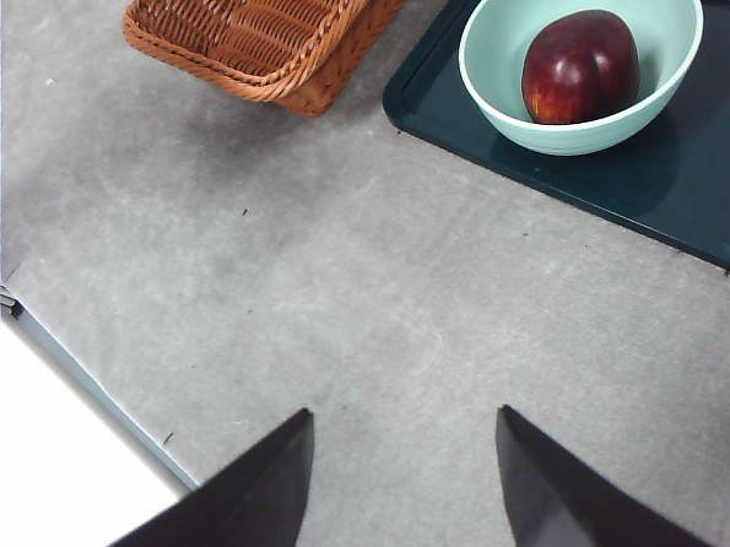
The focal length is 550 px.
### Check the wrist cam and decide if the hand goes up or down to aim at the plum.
up

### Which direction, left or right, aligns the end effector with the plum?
right

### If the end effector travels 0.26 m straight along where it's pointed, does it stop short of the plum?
No.

